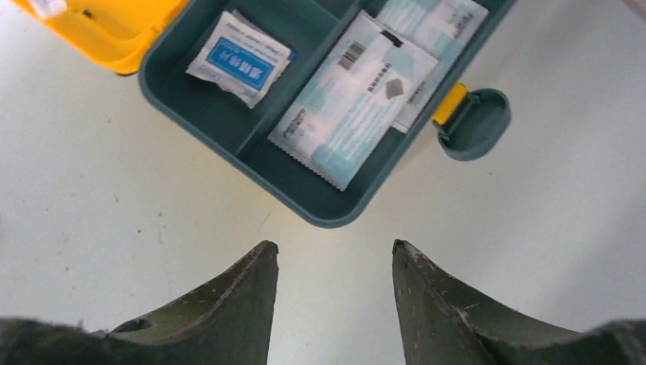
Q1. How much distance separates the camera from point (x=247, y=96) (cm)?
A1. 25.6

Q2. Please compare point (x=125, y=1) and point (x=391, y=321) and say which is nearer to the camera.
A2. point (x=125, y=1)

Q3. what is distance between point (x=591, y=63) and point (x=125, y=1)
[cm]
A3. 40.1

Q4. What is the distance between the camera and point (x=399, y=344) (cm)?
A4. 34.5

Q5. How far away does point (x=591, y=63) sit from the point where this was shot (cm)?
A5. 37.9

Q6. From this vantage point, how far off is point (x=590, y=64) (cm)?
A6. 37.9

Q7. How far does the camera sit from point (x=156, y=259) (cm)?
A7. 35.2

